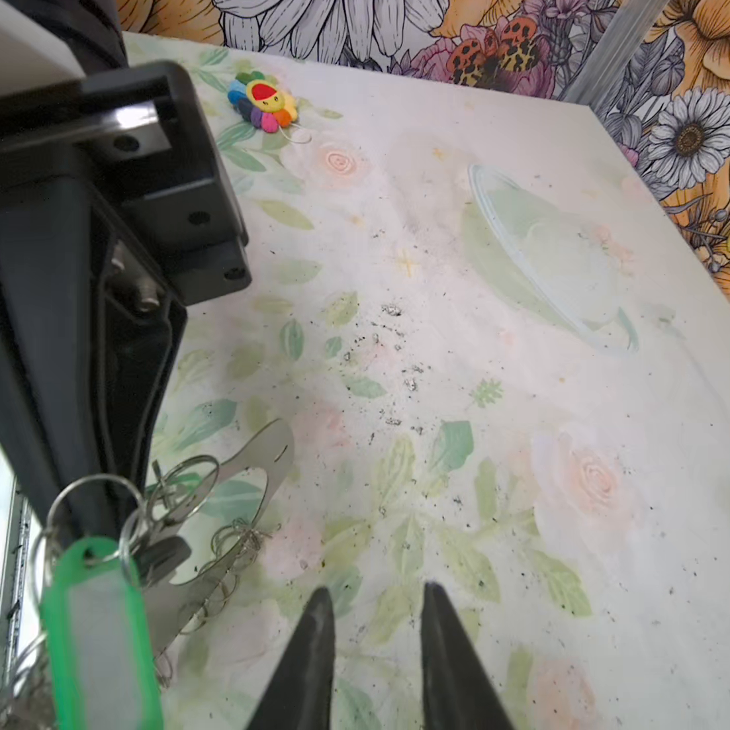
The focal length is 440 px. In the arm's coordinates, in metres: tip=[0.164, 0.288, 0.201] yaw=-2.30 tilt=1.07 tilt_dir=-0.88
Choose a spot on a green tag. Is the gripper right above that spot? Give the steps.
Green tag: pixel (109, 684)
Where the gripper would land: (289, 644)
Offset right in the picture ≈ -0.052 m
Offset up in the picture ≈ -0.014 m
Picture right, in the arm's axes = (cos(yaw), sin(yaw)) = (cos(-2.30), sin(-2.30)) = (-0.666, -0.746)
Picture up, in the arm's axes = (-sin(yaw), cos(yaw)) = (0.746, -0.666)
Move = offset right × picture right + offset up × picture up = -0.052 × (-0.666, -0.746) + (-0.014) × (0.746, -0.666) = (0.024, 0.048) m
Target = tip + move = (0.164, 0.288) + (0.024, 0.048) = (0.188, 0.336) m
Distance to move = √(0.024² + 0.048²) = 0.054 m
Lined up (within 0.02 m)? 0.054 ≥ 0.02, so no
